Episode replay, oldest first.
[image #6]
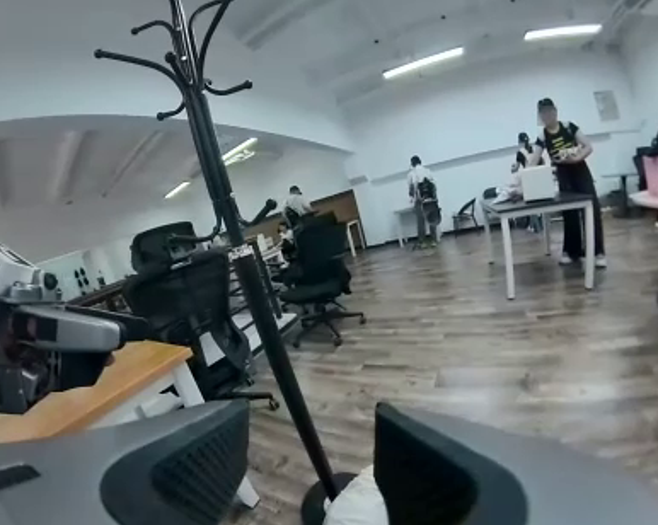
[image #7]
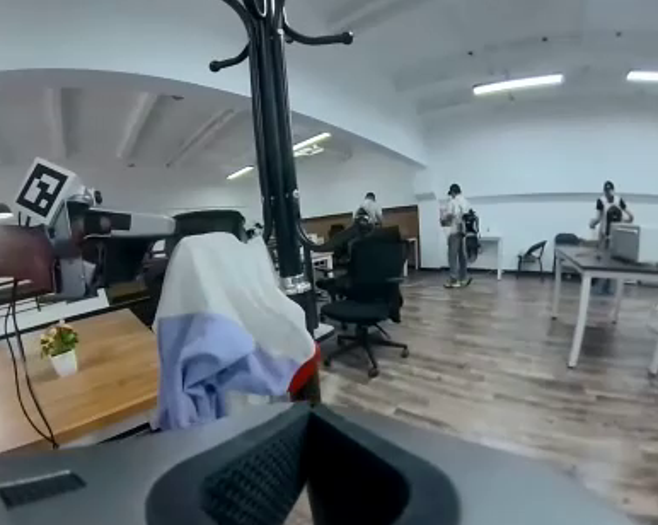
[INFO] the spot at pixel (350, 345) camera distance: 2.0 m.
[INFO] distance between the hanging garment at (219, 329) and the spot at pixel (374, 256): 2.1 m.
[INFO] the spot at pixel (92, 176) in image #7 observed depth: 4.1 m.
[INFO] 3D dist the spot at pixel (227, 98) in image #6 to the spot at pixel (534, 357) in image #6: 3.3 m.
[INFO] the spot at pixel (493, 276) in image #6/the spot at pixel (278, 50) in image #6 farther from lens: The spot at pixel (278, 50) in image #6.
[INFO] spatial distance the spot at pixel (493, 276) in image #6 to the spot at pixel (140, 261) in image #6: 2.9 m.
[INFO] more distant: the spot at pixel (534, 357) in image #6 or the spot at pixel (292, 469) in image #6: The spot at pixel (534, 357) in image #6.
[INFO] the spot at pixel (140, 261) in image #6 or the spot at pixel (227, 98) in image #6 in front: The spot at pixel (140, 261) in image #6.
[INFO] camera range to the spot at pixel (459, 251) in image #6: 3.7 m.
